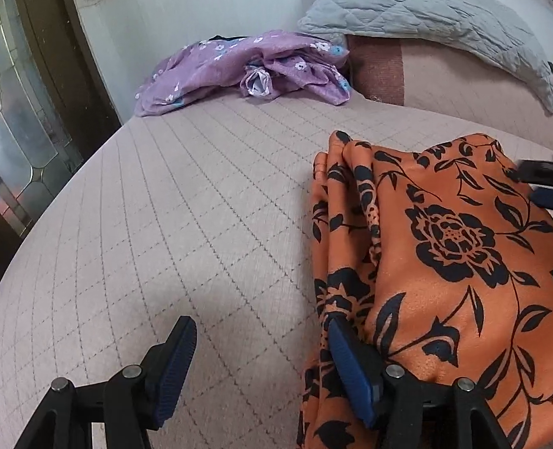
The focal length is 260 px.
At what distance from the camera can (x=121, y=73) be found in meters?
0.764

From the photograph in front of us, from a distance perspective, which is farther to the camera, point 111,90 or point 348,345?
point 111,90

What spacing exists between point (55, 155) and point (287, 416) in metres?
0.922

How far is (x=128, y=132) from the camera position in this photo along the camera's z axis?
1.494ft

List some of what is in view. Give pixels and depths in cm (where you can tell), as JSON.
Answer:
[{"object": "crumpled purple floral garment", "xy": [252, 69], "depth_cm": 40.0}, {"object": "grey quilted pillow", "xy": [429, 10]}, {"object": "pink quilted bed", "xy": [176, 225], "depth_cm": 23.8}]

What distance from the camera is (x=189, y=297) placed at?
180 millimetres

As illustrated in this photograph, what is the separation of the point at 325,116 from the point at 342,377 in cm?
37.4

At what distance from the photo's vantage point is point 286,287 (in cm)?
17.9

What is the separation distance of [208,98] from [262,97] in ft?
0.449

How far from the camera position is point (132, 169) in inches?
13.35

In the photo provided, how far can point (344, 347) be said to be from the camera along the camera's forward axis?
9.0 centimetres

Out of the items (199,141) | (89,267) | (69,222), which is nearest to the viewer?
(89,267)

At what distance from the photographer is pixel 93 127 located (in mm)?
726

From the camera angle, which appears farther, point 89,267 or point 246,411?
point 89,267

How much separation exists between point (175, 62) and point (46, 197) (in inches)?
22.20

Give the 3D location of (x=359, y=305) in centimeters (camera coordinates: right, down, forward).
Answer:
(4.5, 4.2, 12.8)

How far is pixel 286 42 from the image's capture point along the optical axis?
36.0 centimetres

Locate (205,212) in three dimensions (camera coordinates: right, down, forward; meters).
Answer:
(-0.069, -0.012, 0.246)
